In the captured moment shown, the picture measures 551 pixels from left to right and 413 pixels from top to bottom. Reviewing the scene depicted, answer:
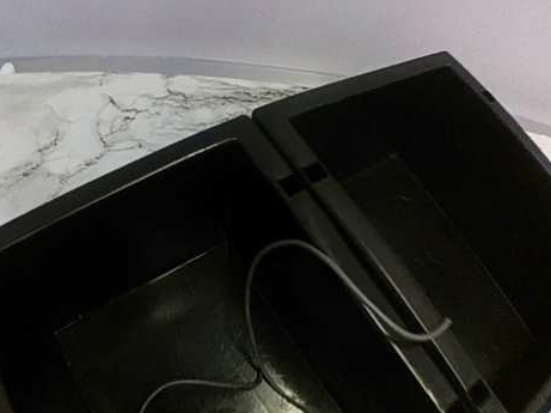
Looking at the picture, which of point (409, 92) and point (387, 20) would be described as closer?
point (409, 92)

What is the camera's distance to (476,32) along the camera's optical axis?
10.18 inches

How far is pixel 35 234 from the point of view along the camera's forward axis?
11.1cm

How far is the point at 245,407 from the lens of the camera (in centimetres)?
16.2

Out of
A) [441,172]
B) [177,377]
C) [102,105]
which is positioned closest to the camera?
[177,377]

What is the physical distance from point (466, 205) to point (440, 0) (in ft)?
0.48

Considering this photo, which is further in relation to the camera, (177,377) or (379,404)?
(177,377)

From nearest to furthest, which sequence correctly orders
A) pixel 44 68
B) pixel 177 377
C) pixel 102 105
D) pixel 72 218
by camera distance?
pixel 72 218 → pixel 177 377 → pixel 102 105 → pixel 44 68

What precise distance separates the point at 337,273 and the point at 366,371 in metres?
0.04

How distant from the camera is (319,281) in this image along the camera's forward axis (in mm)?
130

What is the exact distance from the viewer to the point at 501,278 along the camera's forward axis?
20.7cm

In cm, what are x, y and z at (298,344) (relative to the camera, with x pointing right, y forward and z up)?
(1.0, 17.7, -6.3)

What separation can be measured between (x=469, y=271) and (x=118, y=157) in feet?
0.70

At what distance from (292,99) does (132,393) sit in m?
0.14

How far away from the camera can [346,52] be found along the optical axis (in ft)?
0.94

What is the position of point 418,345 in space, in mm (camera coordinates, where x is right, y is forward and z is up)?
(43, 109, -41)

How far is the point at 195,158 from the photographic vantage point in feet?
0.44

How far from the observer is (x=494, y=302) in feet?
0.68

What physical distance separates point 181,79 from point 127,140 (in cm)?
6.1

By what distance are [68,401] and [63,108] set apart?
181 millimetres

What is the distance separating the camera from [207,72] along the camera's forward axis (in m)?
0.29

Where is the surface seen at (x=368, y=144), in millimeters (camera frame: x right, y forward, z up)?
(49, 210, 33)

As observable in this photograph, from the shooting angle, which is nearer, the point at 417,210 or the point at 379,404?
the point at 379,404
